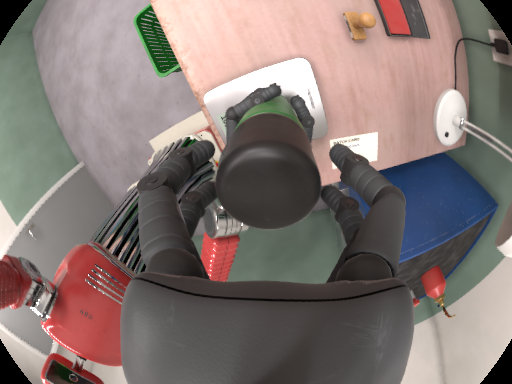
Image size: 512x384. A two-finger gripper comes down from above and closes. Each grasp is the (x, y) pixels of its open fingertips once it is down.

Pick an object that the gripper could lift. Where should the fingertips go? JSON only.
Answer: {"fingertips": [[353, 10], [370, 34]]}

